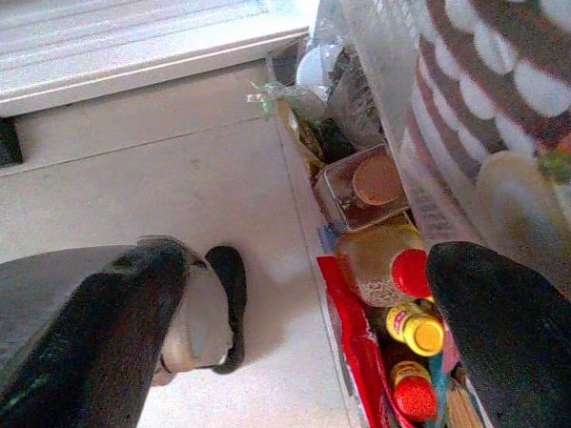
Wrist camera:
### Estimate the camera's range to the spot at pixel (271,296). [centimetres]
63.1

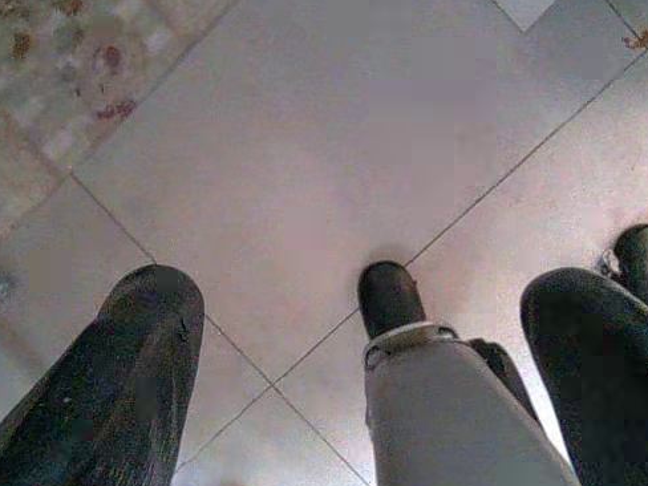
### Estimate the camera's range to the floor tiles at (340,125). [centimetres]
61.0

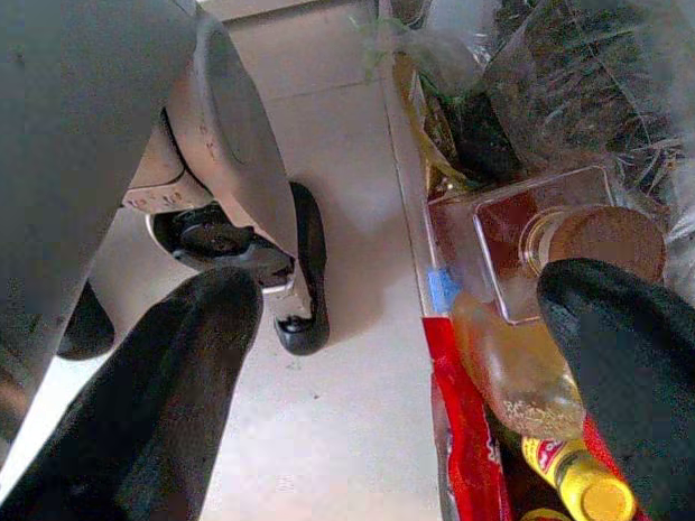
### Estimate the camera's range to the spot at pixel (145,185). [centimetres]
21.6

